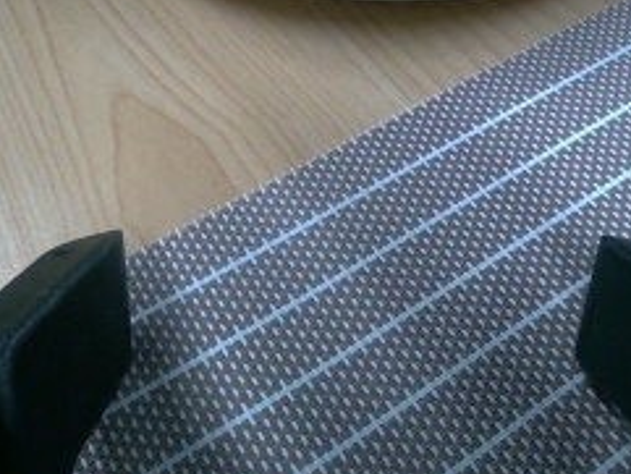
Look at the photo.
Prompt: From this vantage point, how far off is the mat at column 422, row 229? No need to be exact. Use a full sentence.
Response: From the look of it, the mat at column 422, row 229 is 113 millimetres from the camera.

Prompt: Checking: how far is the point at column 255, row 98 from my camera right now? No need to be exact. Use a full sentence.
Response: Looking through the camera, the point at column 255, row 98 is about 128 millimetres away.

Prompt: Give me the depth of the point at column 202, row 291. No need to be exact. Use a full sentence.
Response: The point at column 202, row 291 appears at a camera distance of 106 millimetres.

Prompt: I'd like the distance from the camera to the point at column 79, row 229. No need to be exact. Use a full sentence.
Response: The z-distance from the camera to the point at column 79, row 229 is 112 millimetres.

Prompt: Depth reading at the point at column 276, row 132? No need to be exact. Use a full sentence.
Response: The point at column 276, row 132 sits 124 millimetres from the camera.

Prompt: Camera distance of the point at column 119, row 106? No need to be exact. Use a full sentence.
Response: The estimated depth of the point at column 119, row 106 from the camera is 127 millimetres.

